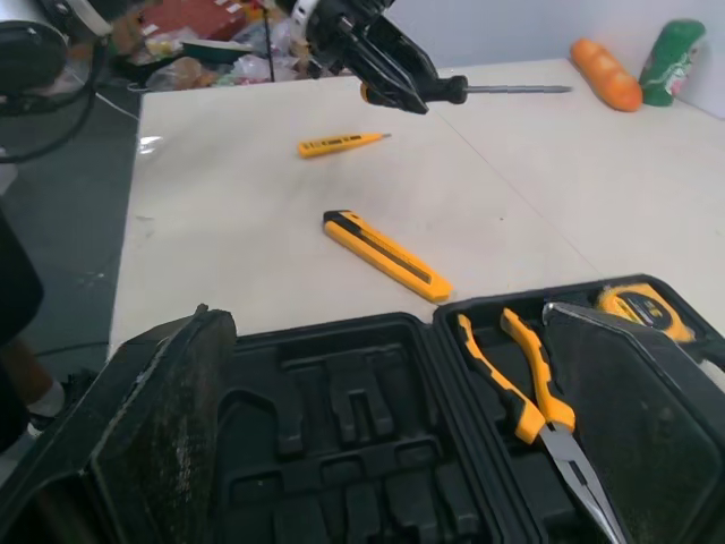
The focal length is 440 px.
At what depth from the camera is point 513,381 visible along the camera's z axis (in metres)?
0.28

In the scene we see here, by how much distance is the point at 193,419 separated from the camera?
73mm

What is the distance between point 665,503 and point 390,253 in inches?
12.82

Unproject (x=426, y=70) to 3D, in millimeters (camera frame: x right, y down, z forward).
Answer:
(49, -155, 348)

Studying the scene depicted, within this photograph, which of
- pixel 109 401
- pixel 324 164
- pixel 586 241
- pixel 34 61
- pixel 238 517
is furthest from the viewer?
pixel 324 164

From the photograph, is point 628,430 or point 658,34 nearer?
point 628,430

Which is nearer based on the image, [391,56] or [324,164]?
[391,56]

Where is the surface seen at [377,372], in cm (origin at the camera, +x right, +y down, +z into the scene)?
(0.9, 6.6, 28.5)

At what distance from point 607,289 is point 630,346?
29.5cm

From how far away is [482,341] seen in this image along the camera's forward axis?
307 millimetres

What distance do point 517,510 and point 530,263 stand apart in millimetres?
230

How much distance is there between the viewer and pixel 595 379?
0.08 m

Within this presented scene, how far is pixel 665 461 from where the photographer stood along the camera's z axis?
0.06m

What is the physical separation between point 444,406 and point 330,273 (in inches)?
6.25

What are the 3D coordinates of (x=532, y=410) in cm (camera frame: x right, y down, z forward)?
(9.7, 8.1, 25.4)

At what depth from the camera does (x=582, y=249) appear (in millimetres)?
415

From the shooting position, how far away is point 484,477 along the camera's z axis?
0.755ft

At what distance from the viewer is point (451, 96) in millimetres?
347

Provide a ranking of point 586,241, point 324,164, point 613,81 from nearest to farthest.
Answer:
point 586,241, point 324,164, point 613,81

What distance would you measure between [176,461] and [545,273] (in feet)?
1.22

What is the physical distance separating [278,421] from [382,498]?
73mm

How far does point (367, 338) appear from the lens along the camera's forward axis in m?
0.30
